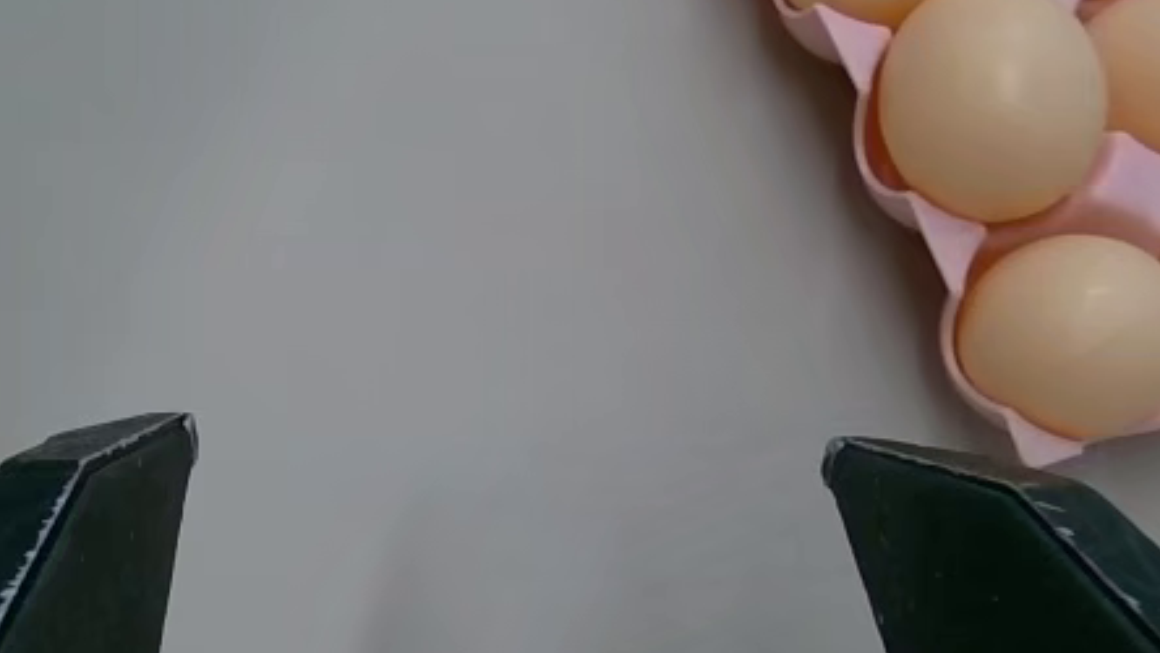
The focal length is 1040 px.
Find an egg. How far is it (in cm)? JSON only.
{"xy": [1072, 335], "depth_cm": 18.6}
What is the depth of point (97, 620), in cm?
7.3
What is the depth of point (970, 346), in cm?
19.9
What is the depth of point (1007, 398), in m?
0.194
